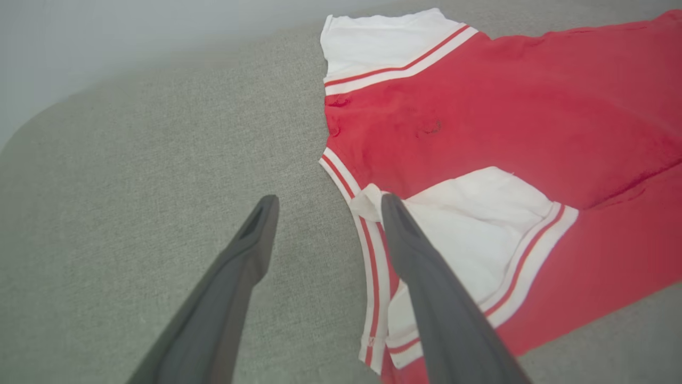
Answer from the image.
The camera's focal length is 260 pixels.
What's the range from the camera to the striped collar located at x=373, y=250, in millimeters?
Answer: ~193 mm
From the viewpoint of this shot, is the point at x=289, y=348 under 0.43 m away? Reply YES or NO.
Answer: YES
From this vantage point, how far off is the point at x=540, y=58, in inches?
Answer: ~10.4 in
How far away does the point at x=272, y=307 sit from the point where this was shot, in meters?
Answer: ~0.183 m
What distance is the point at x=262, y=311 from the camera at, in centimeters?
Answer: ~18.2 cm
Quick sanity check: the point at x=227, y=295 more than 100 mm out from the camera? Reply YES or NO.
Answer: NO
